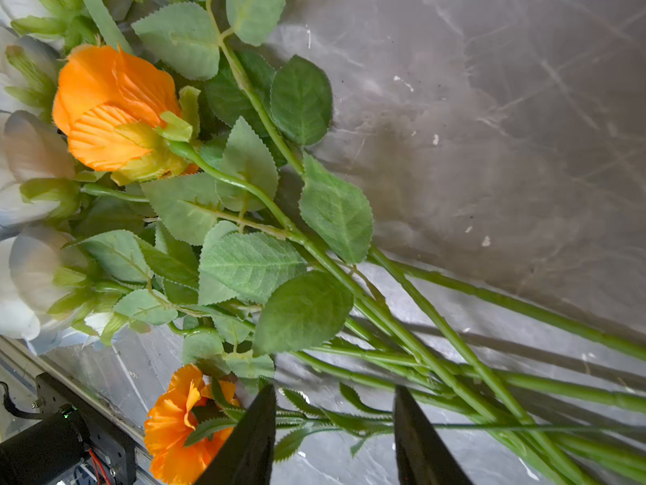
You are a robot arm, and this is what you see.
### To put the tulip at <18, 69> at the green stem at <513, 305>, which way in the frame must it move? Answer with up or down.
Down.

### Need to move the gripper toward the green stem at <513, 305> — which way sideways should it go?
Right.

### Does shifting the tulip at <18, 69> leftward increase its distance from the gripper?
Yes.

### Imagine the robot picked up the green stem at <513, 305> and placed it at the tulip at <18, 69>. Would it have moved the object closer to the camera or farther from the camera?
Farther.

